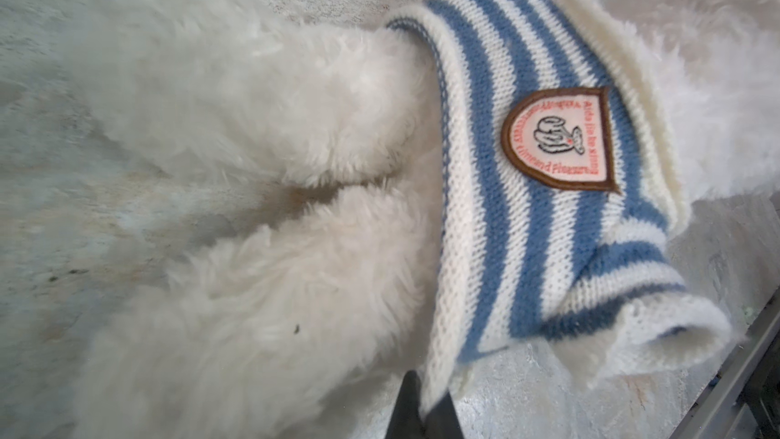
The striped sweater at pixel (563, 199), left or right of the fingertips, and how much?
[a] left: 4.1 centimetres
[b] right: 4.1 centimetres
b
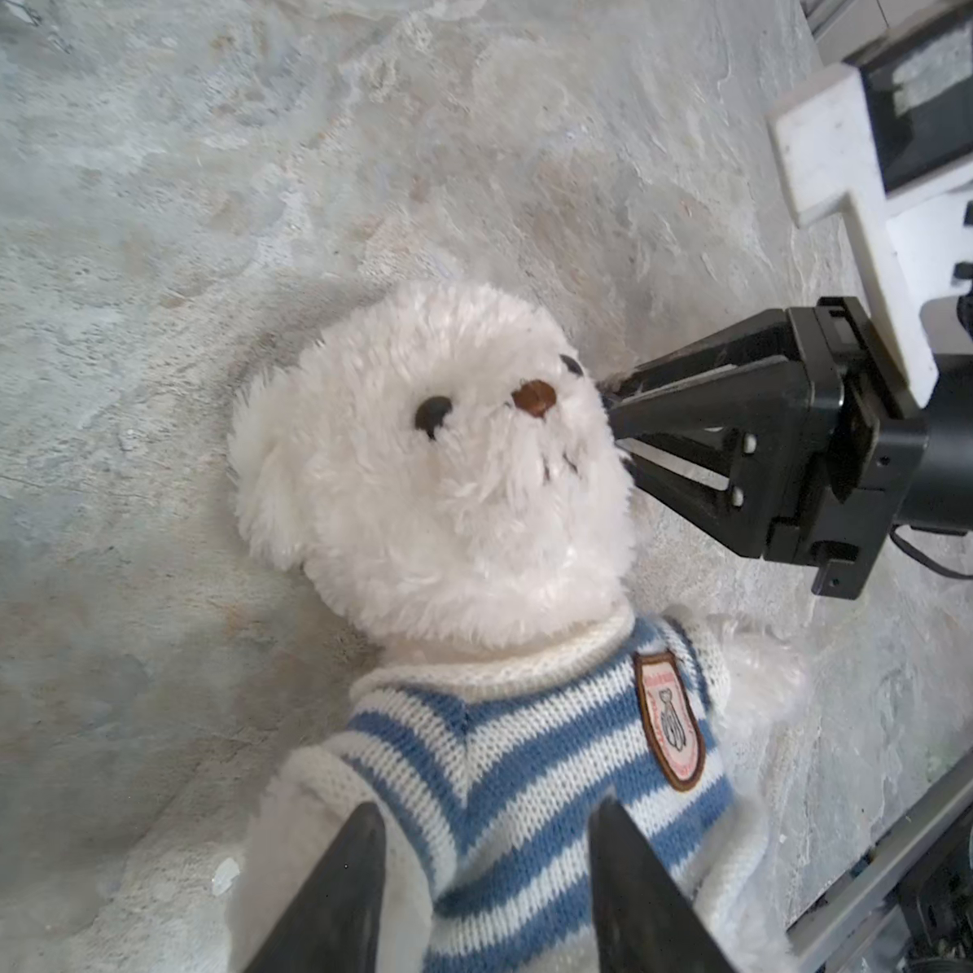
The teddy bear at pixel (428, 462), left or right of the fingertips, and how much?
Left: 1.5 centimetres
